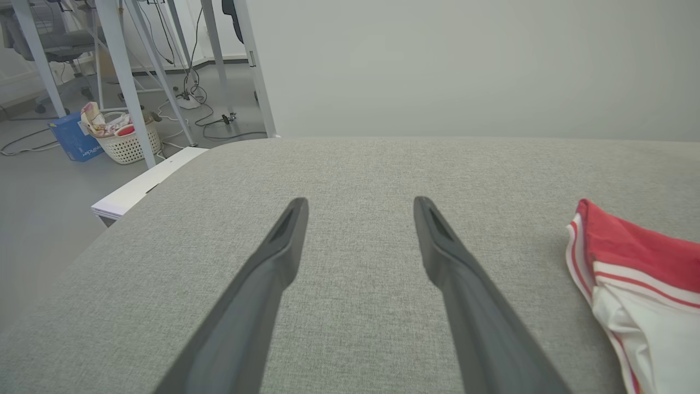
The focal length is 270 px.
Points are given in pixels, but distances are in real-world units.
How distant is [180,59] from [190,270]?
284.6 centimetres

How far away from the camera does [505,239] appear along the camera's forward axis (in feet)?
0.754

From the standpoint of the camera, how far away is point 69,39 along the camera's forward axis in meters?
1.680

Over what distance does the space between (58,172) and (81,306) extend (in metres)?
1.642

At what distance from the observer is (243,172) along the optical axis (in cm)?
36.6

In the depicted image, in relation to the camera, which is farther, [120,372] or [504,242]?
[504,242]

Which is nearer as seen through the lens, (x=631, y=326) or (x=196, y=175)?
(x=631, y=326)

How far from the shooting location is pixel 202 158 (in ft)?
1.438

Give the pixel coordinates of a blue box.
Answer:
(77, 142)

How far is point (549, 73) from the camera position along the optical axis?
0.526 m

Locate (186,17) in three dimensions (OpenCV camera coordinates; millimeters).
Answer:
(-1464, -1536, 2327)

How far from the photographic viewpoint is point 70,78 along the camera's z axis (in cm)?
199.5

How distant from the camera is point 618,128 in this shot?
1.842ft

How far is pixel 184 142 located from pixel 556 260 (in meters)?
1.547

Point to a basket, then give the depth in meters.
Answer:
[126,145], 1.188 meters

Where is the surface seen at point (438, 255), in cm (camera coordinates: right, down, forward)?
(2.7, 2.0, 8.0)

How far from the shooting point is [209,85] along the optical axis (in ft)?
7.164

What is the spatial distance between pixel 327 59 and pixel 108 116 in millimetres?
1266

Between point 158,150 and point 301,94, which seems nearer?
point 301,94
